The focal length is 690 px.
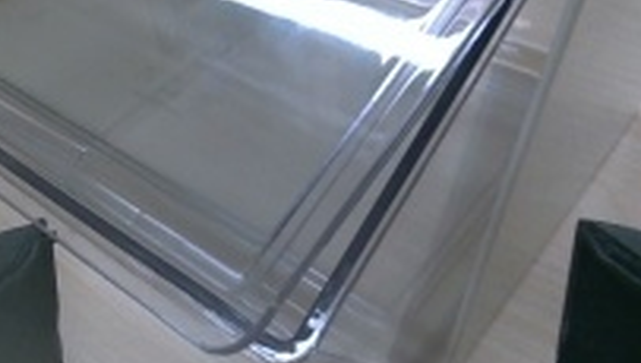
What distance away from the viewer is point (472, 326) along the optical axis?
169 millimetres

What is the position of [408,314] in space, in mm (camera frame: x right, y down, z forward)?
(23, 35, 181)

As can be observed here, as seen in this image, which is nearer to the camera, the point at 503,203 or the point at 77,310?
the point at 503,203

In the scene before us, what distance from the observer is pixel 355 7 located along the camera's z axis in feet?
0.925

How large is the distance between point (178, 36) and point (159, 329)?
134 mm

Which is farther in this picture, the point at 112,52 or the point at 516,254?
the point at 112,52

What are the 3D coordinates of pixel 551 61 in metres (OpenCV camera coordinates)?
(0.038, -0.020, 0.121)

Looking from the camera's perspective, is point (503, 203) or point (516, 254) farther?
point (516, 254)

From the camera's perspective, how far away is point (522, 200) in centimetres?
15.3

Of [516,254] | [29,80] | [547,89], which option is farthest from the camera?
[29,80]

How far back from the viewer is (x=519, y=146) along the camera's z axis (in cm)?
13.2

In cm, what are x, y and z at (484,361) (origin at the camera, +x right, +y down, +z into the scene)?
(4.2, 4.6, 17.9)

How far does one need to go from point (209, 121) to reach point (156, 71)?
38 millimetres

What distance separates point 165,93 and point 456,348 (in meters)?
0.146

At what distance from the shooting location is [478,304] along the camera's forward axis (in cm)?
16.7

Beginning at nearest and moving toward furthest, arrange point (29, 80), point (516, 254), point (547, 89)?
point (547, 89), point (516, 254), point (29, 80)

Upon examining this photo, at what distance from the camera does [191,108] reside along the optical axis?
24.7 cm

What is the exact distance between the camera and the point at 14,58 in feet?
0.895

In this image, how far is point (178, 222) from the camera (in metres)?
0.211

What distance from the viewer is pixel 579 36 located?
4.96 inches

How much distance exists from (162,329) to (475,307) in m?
0.084

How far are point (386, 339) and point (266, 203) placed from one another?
0.060m

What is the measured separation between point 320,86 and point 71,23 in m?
0.115
